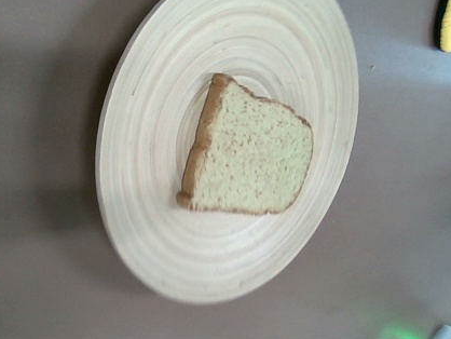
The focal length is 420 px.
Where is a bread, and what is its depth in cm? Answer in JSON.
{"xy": [250, 154], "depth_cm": 39.6}
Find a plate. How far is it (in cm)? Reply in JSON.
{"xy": [257, 19], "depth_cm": 35.3}
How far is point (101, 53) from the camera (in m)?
0.305
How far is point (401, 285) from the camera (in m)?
0.862
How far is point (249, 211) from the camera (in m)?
0.419
